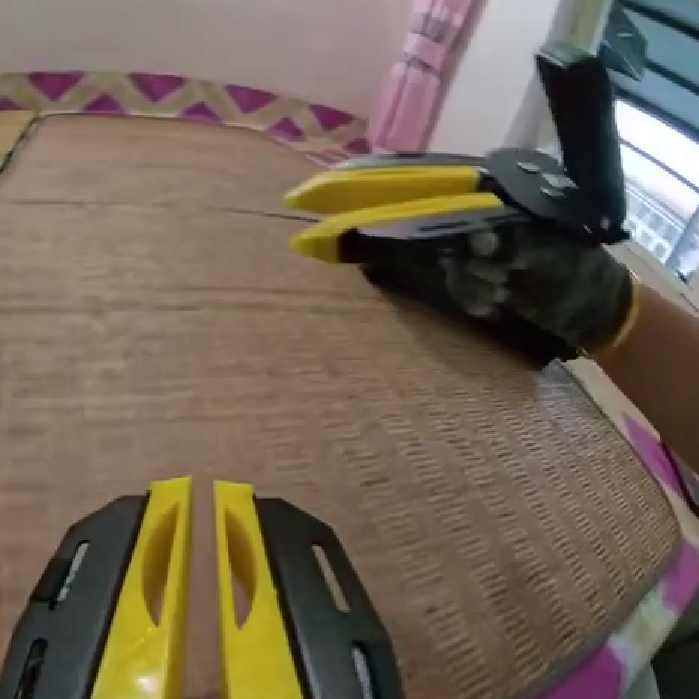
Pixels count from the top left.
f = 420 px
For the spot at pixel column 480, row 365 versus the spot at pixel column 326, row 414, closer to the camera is the spot at pixel column 326, row 414.
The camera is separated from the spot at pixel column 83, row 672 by 4.4 centimetres.
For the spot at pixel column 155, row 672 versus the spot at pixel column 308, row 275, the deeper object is the spot at pixel column 308, row 275.
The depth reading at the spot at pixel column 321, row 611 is 7.2 centimetres.
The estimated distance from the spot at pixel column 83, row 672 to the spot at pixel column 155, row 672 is 1.3 centimetres.
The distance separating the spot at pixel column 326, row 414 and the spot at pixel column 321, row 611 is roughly 26.3 centimetres.
